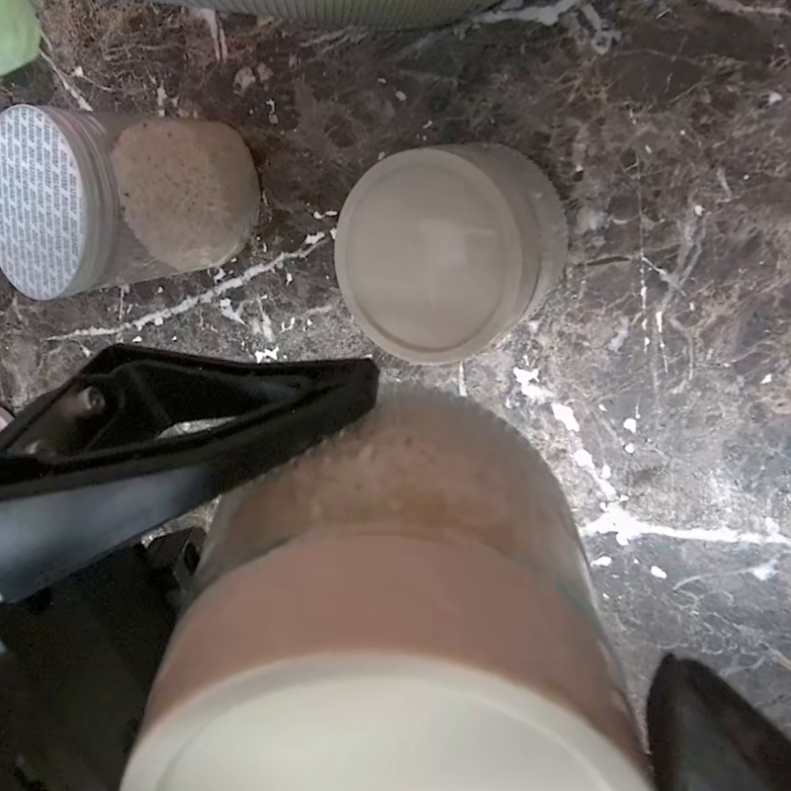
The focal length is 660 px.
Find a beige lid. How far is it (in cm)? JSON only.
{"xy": [340, 771], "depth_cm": 8.9}
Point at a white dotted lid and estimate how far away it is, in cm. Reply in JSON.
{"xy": [31, 186], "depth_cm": 30.4}
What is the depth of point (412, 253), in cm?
25.9
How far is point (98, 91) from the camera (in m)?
0.443
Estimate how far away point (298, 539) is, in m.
0.101
